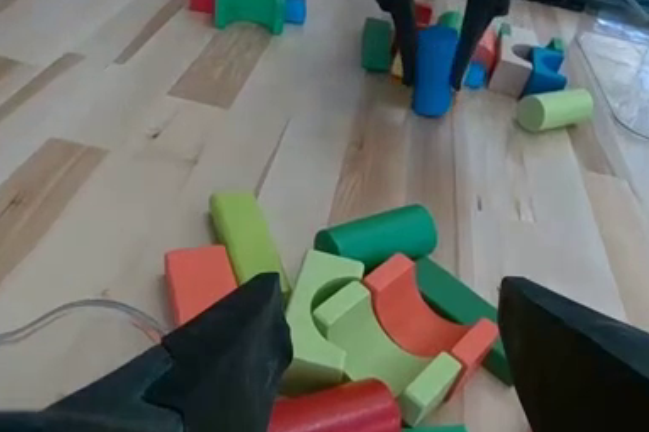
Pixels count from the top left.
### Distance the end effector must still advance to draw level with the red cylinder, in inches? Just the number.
2.5

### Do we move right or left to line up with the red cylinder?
left

